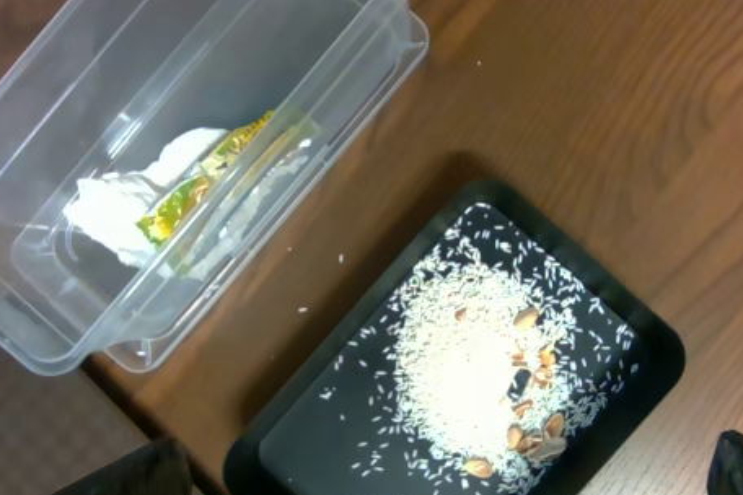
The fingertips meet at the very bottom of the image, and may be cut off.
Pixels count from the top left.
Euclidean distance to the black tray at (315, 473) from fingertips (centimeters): 31.3
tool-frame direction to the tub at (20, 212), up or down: down
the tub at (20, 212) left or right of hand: left
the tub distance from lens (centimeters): 34.7
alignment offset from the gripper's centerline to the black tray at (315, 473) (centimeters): 9.0 left, 20.6 down
